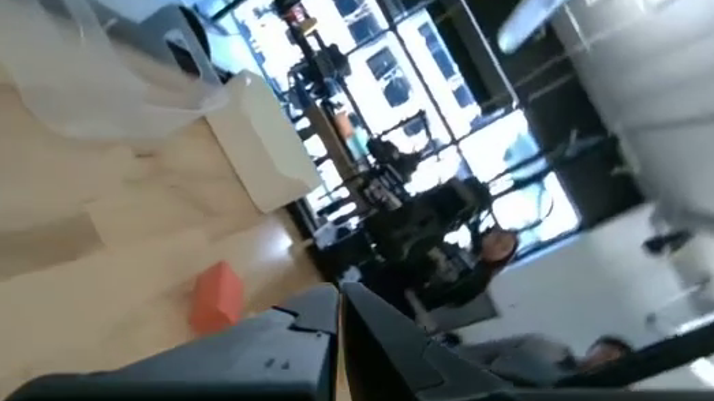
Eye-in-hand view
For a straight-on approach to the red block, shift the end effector 8 cm left and 12 cm down.
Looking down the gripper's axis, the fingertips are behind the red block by 21 cm.
